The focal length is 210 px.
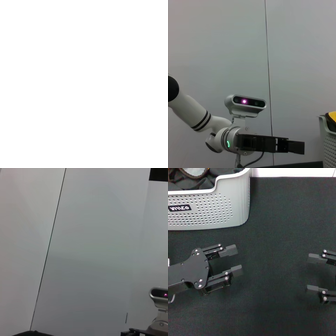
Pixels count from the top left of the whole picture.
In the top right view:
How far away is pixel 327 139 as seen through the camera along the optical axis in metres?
0.62

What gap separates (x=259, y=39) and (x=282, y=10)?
0.471 ft

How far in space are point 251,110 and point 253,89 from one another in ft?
1.23

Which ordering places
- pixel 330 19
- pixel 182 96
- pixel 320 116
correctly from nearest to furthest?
pixel 182 96, pixel 320 116, pixel 330 19

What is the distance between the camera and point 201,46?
0.79 meters

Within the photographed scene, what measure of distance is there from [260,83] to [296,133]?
0.773ft

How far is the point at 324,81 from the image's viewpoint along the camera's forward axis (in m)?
0.83

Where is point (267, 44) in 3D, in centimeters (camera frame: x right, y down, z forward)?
(6.0, -15.1, 81.3)

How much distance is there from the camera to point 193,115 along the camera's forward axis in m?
0.48

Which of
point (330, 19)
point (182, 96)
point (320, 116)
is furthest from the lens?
point (330, 19)

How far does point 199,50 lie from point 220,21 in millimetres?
132

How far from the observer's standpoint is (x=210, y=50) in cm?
79.4

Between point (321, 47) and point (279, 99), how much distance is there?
265 millimetres

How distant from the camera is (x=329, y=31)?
83.6 cm

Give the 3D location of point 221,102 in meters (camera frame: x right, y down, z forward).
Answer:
(-0.113, 0.069, 0.789)

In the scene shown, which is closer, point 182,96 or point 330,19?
point 182,96

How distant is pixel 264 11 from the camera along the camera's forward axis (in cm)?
81.8

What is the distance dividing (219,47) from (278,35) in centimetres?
23.0

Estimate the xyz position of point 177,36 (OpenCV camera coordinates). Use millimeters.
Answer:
(-269, -174, 786)

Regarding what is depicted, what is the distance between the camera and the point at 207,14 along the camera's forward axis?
31.46 inches

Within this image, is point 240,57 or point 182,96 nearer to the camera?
point 182,96

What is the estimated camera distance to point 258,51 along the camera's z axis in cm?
80.9

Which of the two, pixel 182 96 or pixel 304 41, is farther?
pixel 304 41
